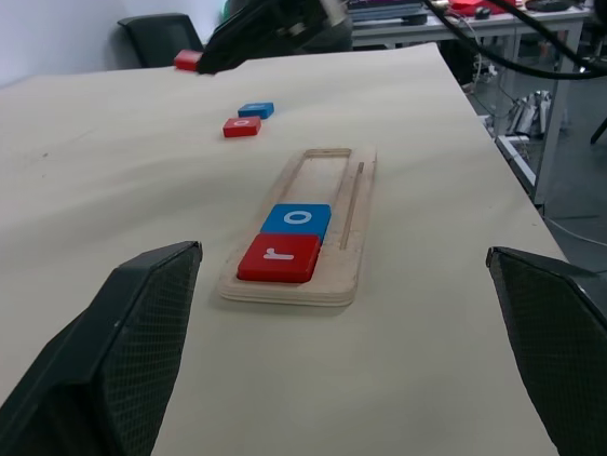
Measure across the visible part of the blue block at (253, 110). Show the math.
Physical span ≈ 3.9 cm
Opposite edges: (238, 110), (273, 110)
Apparent span = 273 - 238 = 35 px
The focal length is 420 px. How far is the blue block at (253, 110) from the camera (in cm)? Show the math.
Depth = focal length × physical span / apparent span = 420 × 3.9 / 35 = 46.8 cm
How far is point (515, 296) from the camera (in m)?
0.091
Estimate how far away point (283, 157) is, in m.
0.347
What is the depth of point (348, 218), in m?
0.242
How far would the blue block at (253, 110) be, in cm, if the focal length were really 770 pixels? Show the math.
Depth = focal length × physical span / apparent span = 770 × 3.9 / 35 = 85.8 cm
